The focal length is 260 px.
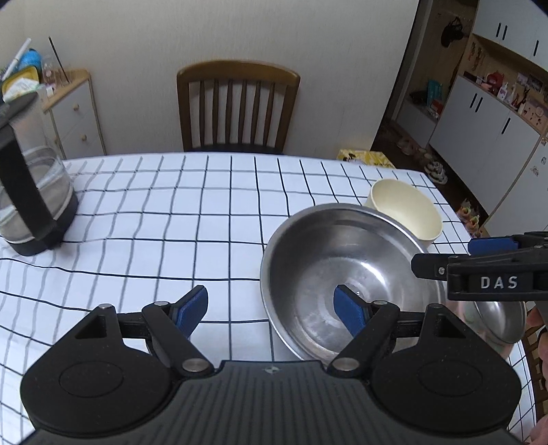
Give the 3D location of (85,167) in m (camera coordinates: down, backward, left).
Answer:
(-0.105, -0.349, 0.319)

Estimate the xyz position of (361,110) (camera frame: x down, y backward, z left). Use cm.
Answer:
(-53.2, -101.4, -40.9)

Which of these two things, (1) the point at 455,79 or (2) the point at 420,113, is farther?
(2) the point at 420,113

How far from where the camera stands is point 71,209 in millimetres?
270

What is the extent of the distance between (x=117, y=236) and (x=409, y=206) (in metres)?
0.402

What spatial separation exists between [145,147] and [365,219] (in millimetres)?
1051

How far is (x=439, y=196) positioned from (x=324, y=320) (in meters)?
0.375

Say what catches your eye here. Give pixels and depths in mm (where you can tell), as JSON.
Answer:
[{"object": "glass kettle", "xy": [29, 202]}, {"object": "large steel bowl", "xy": [346, 270], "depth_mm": 285}, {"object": "small steel bowl", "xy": [500, 317]}, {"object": "cream bowl", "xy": [406, 211], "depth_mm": 350}, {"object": "wooden chair", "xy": [238, 106], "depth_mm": 941}]

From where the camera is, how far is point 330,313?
251mm

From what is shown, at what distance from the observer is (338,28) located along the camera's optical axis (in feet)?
2.377

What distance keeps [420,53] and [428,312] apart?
2991 mm

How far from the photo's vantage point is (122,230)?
0.923ft

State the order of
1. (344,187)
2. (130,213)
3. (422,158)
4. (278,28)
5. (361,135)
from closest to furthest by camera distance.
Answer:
(130,213), (344,187), (278,28), (361,135), (422,158)

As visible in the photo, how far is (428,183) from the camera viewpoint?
0.458 meters

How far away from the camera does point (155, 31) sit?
0.645 m

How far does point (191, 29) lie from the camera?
26.51 inches

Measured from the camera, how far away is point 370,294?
26.9 cm

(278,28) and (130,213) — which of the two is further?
(278,28)
